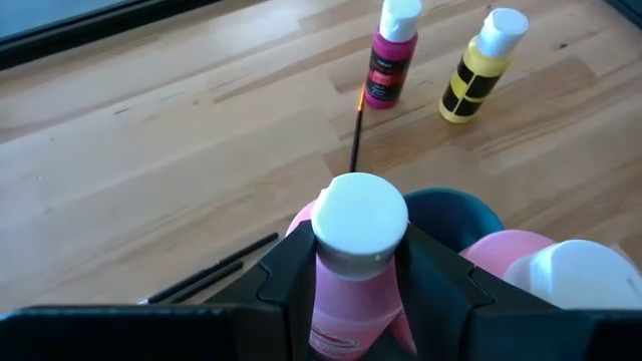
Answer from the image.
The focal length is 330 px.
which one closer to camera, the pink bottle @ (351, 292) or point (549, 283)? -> Point (549, 283).
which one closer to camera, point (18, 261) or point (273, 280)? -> Point (273, 280).
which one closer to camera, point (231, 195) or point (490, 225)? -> Point (490, 225).
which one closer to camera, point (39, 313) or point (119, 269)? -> Point (39, 313).
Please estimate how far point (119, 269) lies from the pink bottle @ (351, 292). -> Approx. 21.9 centimetres.
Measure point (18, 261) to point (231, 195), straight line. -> Approx. 17.1 centimetres.
